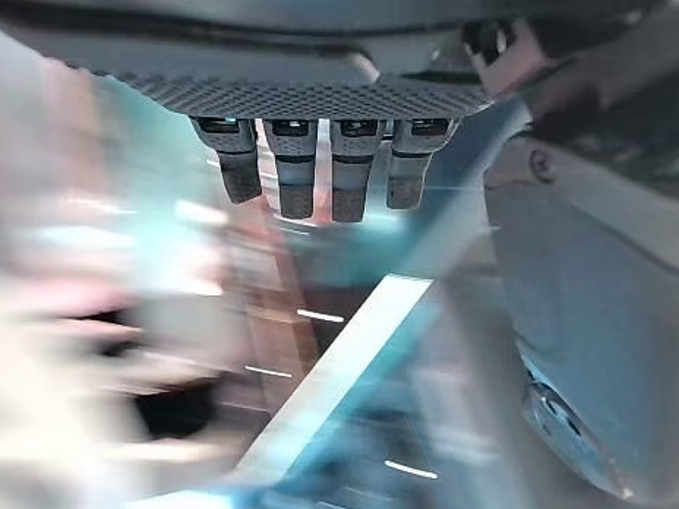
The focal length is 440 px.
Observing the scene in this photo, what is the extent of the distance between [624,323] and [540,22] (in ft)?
0.142

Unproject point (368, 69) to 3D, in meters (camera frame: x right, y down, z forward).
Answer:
(0.004, -0.025, 0.062)

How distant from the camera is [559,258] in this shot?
0.072 metres

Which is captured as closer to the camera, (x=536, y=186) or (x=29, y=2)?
(x=29, y=2)

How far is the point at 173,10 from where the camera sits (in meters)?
0.050

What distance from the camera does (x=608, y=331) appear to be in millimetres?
69

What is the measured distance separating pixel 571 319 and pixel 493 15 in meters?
0.051

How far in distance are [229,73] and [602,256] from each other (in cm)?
6.0

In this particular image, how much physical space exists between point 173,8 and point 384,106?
0.040 meters

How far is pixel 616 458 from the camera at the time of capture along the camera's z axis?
0.269 feet

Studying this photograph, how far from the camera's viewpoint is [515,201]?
2.98 inches

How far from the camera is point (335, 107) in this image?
81 millimetres

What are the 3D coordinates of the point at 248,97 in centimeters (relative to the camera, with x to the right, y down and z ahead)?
(-1.5, -2.6, 7.5)

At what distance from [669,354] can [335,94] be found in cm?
6.2

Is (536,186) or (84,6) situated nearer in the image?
(84,6)

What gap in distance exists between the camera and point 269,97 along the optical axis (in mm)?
75

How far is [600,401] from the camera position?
79 millimetres

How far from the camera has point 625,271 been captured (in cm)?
6.1

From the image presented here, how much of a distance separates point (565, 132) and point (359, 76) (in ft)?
0.098

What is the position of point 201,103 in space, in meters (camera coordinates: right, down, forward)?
(-0.024, -0.027, 0.079)
